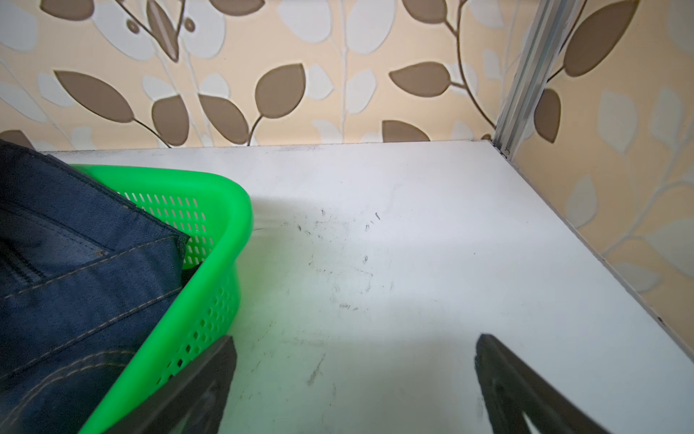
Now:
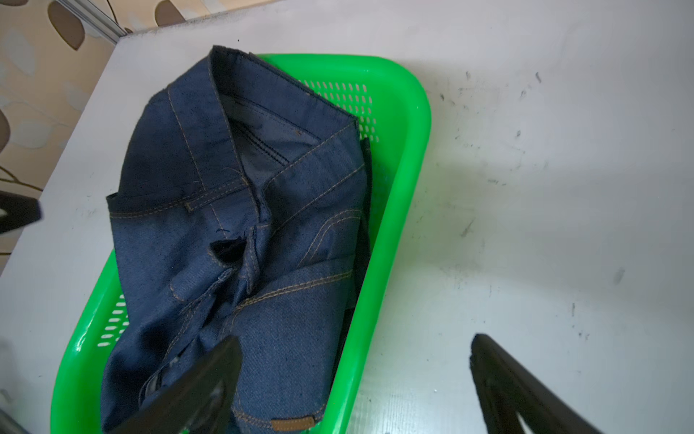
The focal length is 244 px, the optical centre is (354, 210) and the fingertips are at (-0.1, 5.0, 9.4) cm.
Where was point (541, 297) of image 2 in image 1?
out of view
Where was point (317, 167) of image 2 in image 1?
[90, 290]
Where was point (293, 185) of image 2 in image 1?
[26, 320]
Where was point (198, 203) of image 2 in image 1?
out of view
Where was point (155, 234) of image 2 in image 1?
out of view
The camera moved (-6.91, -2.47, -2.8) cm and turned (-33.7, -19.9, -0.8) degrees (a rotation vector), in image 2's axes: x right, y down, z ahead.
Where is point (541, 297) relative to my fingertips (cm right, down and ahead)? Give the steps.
In image 1: out of view, so can't triangulate
Estimated depth ≈ 20.6 cm
Right of the camera ≈ 15.8 cm
Down from the camera ≈ 6.9 cm
From the fingertips = (right, down, depth) − fingertips = (15.8, 6.9, 20.6) − (-0.1, 5.0, 9.4) = (15.9, 1.9, 11.2) cm
Would the fingertips close on that exact spot? no
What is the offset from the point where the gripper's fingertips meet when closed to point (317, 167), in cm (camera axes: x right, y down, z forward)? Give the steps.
In image 1: (90, 290)
Lens distortion: small
Without the rotation = (90, 290) rotated by (33.7, 19.9, 0.8) degrees = (229, 137)
Shift in x = 229 − 317 = -88 px
Pixels from centre = 229 − 354 = -125 px
Depth = (focal length × move right − pixels from centre × move ahead) / shift = (244 × (-6.91) − (-125) × (-2.8)) / (-88) = (-1686.04 − 350) / (-88) = -2036.04 / (-88) = 23.1 cm
Right of the camera ≈ -3.5 cm
Down from the camera ≈ -3.9 cm
From the fingertips = (right, down, depth) − fingertips = (-3.5, -3.9, 23.1) − (-0.1, 5.0, 9.4) = (-3.4, -8.9, 13.7) cm
Would the fingertips close on that exact spot? no
